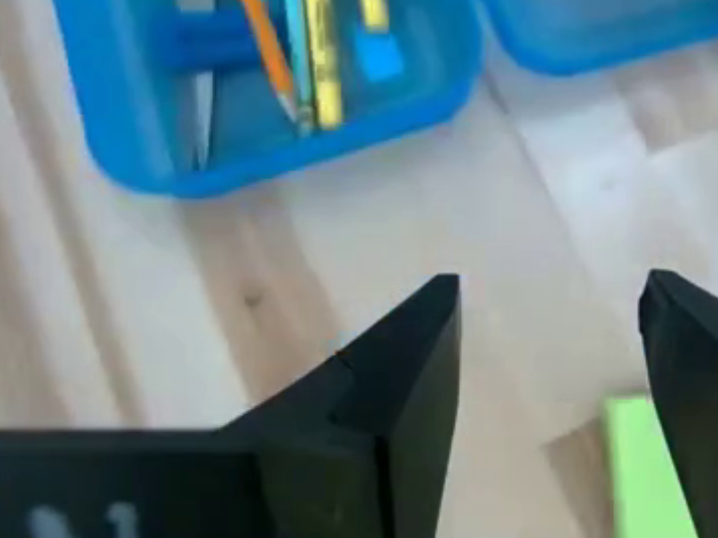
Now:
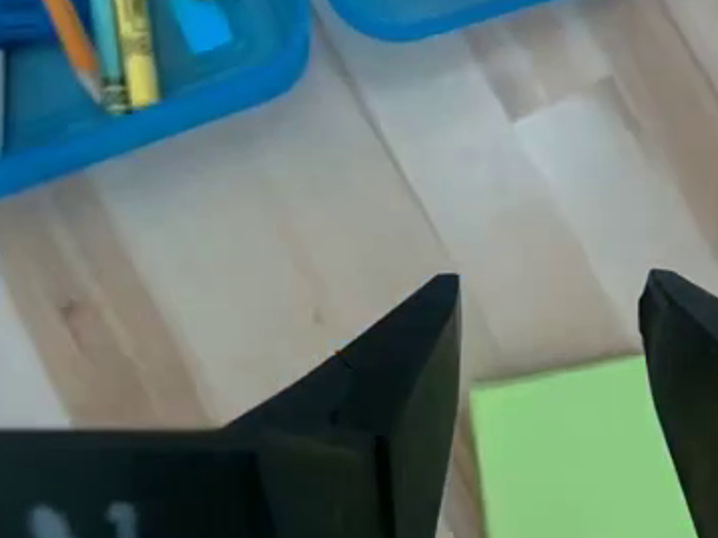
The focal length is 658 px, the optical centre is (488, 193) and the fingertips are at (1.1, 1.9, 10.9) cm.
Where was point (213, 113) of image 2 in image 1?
[386, 134]
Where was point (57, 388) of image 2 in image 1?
[240, 372]
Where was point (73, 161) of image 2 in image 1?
[265, 171]
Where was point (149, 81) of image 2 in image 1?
[335, 104]
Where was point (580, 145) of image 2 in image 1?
[714, 179]
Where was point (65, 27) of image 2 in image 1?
[269, 53]
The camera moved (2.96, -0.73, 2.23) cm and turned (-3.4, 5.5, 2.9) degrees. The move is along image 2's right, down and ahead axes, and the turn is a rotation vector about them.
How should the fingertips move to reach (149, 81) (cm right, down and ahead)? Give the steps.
In image 1: (335, 104)
Lens distortion: small
With the camera's turn undone = (335, 104) rotated by (3.4, -5.5, -2.9) degrees = (259, 71)
Shift in x = 259 - 149 = 110 px
Pixels from centre = 259 - 488 = -229 px
Depth = (focal length * move right - pixels from centre * move ahead) / shift = (658 * 2.96 - (-229) * 2.23) / 110 = (1947.68 - (-510.67)) / 110 = 2458.35 / 110 = 22.3 cm
Right of the camera ~ -11.6 cm
Down from the camera ~ -3.9 cm
Offset = (right, down, depth) - fingertips = (-11.6, -3.9, 22.3) - (1.1, 1.9, 10.9) = (-12.7, -5.8, 11.4) cm
Would closing now pinch that exact spot? no
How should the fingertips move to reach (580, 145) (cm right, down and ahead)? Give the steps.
In image 1: (714, 179)
Lens distortion: small
With the camera's turn undone = (714, 179) rotated by (3.4, -5.5, -2.9) degrees = (644, 131)
Shift in x = 644 - 580 = 64 px
Pixels from centre = 644 - 488 = 156 px
Depth = (focal length * move right - pixels from centre * move ahead) / shift = (658 * 2.96 - 156 * 2.23) / 64 = (1947.68 - 347.88) / 64 = 1599.8 / 64 = 25.0 cm
Right of the camera = (x - centre x) * depth / focal length = (580 - 488) * 25.0 / 658 = 3.5 cm
Down from the camera = (y - centre y) * depth / focal length = (145 - 193) * 25.0 / 658 = -1.8 cm
Offset = (right, down, depth) - fingertips = (3.5, -1.8, 25.0) - (1.1, 1.9, 10.9) = (2.4, -3.7, 14.1) cm
Would closing now pinch that exact spot? no
